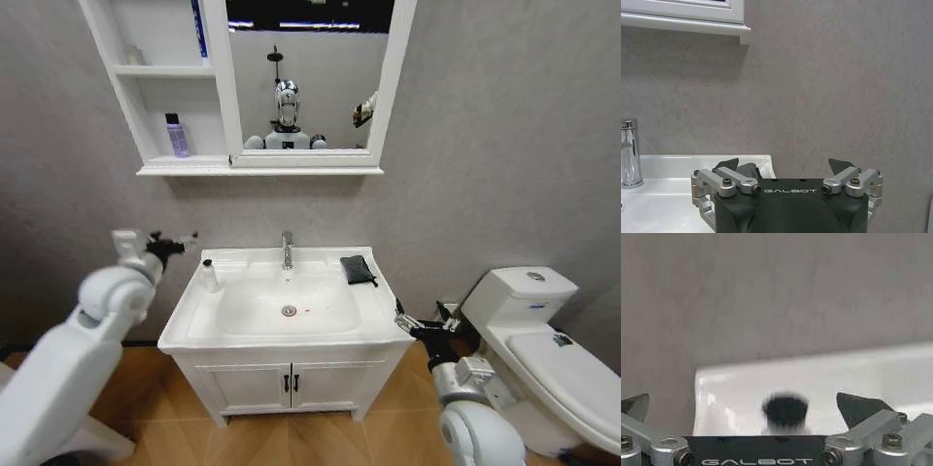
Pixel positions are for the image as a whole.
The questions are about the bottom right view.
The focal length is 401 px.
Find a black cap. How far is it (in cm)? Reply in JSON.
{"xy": [785, 411], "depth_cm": 27.4}
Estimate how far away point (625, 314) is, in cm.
47.7
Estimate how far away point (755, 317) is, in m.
0.468
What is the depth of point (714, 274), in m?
0.452
